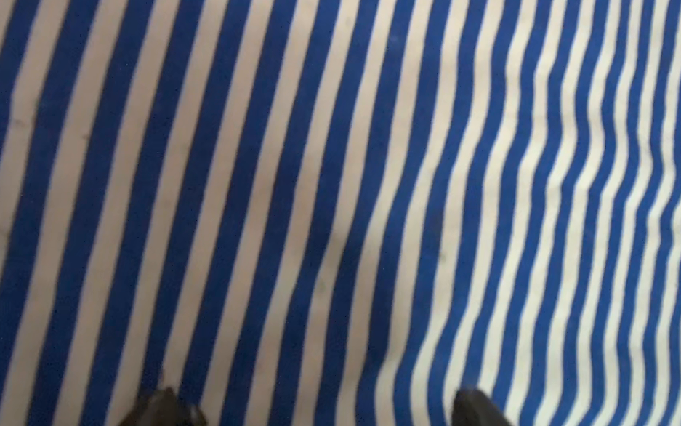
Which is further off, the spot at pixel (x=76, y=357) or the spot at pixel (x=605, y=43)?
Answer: spot at pixel (x=605, y=43)
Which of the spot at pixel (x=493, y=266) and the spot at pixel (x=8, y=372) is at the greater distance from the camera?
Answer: spot at pixel (x=493, y=266)
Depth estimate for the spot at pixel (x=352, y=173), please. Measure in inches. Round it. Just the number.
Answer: 5
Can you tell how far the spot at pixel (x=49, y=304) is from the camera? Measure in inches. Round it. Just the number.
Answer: 4
